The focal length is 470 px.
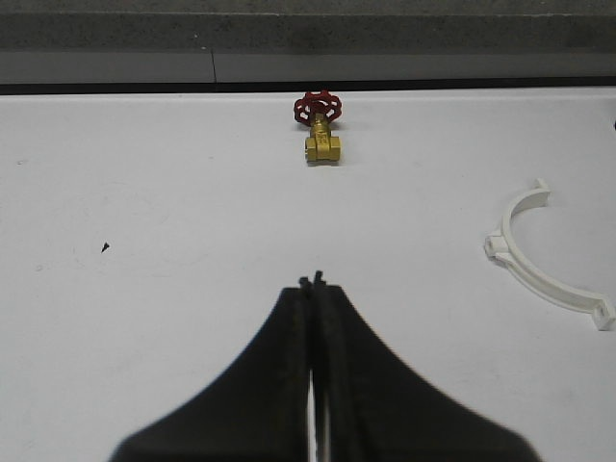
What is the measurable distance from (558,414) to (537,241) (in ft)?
0.511

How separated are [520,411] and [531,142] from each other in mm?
307

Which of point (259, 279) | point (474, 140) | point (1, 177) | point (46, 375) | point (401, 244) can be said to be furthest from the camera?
point (474, 140)

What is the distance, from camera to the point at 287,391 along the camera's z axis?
0.240 feet

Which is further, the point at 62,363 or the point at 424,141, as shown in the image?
the point at 424,141

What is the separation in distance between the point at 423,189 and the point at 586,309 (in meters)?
0.171

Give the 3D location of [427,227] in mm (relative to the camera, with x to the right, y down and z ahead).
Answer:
(109, 16, 432)

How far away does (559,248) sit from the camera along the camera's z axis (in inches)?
16.52

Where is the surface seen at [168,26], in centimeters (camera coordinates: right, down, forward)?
(-14.8, -19.3, 50.1)

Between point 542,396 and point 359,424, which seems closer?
point 359,424

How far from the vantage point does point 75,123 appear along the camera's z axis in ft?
1.698

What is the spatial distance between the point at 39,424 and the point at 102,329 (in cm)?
7.1

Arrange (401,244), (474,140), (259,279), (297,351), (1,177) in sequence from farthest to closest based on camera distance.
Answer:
1. (474,140)
2. (1,177)
3. (401,244)
4. (259,279)
5. (297,351)

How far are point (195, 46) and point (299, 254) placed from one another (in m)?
0.274

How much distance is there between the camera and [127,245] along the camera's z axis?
1.330 ft

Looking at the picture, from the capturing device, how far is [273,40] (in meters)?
0.524

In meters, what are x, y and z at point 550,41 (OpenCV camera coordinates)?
(0.276, -0.192, 0.545)

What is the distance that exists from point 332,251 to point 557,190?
241mm

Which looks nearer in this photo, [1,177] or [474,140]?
[1,177]

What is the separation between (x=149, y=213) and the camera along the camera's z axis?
0.432 m

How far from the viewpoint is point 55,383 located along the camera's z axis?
12.75 inches

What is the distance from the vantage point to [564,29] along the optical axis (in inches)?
21.06

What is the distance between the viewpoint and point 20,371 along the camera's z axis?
329 mm
